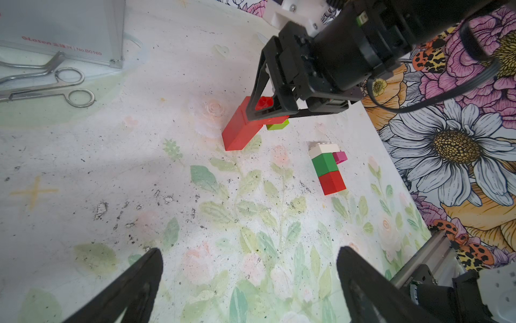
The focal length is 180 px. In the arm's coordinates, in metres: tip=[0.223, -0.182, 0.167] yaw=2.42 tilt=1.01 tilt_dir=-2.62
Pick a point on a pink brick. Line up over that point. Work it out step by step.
Pink brick: at (340, 156)
Going straight down, the gripper lands at: (193, 255)
Error right in the image ~ 0.292 m
Error up in the image ~ 0.181 m
Image right, in the arm's axes = (cos(yaw), sin(yaw)) = (cos(2.42), sin(2.42)) = (-0.751, 0.661)
Image up, in the arm's axes = (-sin(yaw), cos(yaw)) = (-0.661, -0.751)
Move = error right * image right + error up * image up = 0.292 * (-0.751, 0.661) + 0.181 * (-0.661, -0.751) = (-0.339, 0.057) m
New position = tip + move = (0.223, -0.182) + (-0.339, 0.057) = (-0.116, -0.125) m
Distance to move = sqrt((-0.339)**2 + 0.057**2) = 0.344 m
Lined up already (within 0.02 m)? 0.344 >= 0.02, so no
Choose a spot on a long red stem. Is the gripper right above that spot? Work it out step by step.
Long red stem: at (239, 125)
Going straight down, the gripper lands at: (193, 255)
Error right in the image ~ 0.033 m
Error up in the image ~ 0.156 m
Image right, in the arm's axes = (cos(yaw), sin(yaw)) = (cos(2.42), sin(2.42)) = (-0.751, 0.661)
Image up, in the arm's axes = (-sin(yaw), cos(yaw)) = (-0.661, -0.751)
Move = error right * image right + error up * image up = 0.033 * (-0.751, 0.661) + 0.156 * (-0.661, -0.751) = (-0.128, -0.095) m
New position = tip + move = (0.223, -0.182) + (-0.128, -0.095) = (0.095, -0.277) m
Distance to move = sqrt((-0.128)**2 + (-0.095)**2) = 0.159 m
Lined up (within 0.02 m)? 0.159 >= 0.02, so no
